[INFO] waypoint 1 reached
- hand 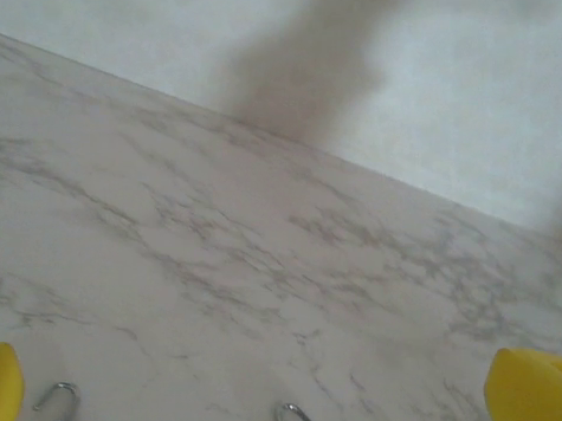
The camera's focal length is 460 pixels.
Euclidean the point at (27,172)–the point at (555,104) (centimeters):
63
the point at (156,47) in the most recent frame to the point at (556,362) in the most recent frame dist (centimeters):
53
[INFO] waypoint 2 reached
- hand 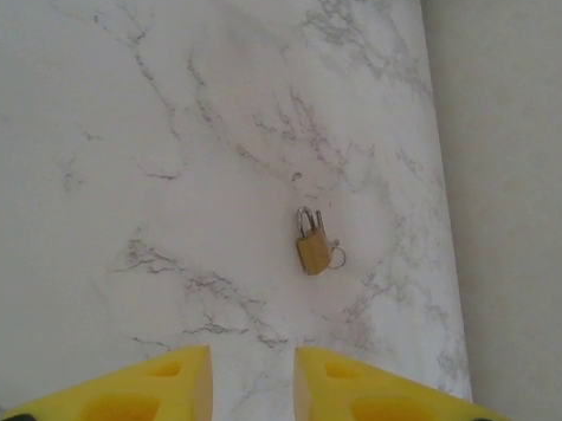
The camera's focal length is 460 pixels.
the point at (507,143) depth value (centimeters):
68
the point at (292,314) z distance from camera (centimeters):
28
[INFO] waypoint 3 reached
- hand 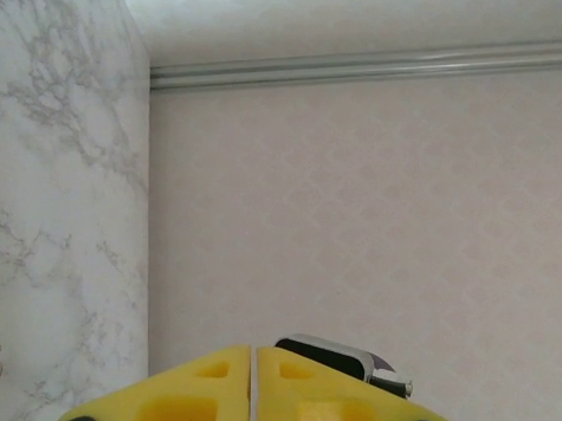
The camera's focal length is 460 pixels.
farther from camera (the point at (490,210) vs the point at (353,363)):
point at (490,210)
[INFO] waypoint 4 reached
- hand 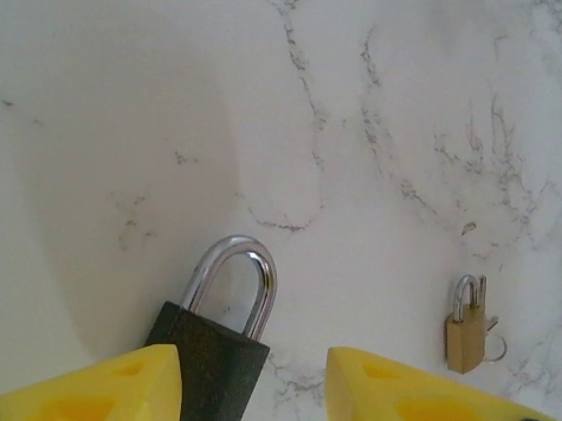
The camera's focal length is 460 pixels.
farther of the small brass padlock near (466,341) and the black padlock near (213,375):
small brass padlock
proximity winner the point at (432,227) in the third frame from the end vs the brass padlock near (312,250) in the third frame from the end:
brass padlock near (312,250) in the third frame from the end
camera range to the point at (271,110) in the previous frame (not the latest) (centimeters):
78
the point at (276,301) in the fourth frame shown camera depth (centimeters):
13
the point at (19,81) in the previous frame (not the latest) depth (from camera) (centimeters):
32
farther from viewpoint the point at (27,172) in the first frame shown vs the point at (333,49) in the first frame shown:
point at (333,49) in the first frame shown
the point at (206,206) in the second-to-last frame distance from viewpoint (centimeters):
73
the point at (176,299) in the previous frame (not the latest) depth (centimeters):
69
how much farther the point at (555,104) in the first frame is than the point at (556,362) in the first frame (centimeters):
54
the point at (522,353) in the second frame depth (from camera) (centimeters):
65
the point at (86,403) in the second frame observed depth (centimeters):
7
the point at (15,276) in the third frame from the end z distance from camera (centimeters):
14
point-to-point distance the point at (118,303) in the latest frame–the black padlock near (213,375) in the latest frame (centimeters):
3
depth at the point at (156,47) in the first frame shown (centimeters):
53
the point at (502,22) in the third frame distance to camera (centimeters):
72
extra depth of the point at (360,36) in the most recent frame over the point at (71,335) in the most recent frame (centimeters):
6
